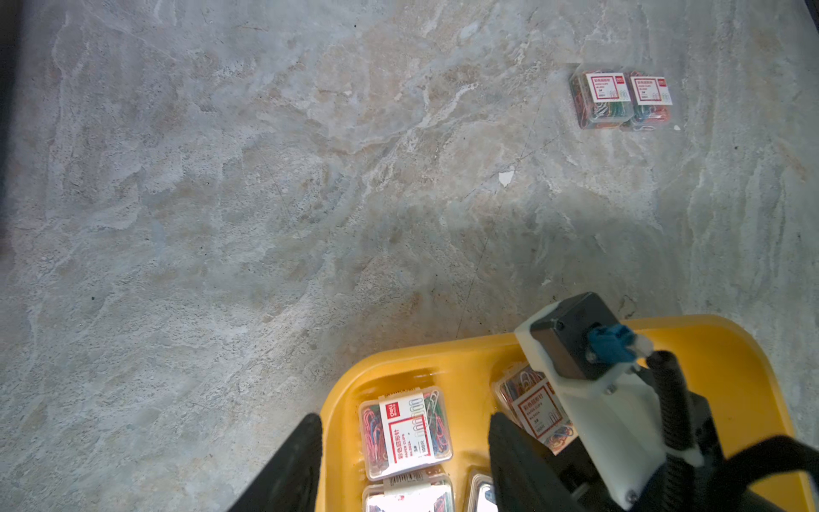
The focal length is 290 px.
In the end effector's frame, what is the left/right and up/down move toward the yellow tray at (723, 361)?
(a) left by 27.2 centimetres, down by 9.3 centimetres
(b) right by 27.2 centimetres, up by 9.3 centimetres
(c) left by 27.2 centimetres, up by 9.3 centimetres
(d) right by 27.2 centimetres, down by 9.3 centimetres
(d)
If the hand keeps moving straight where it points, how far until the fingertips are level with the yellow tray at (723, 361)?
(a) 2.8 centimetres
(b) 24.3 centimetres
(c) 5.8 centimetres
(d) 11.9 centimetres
(d)
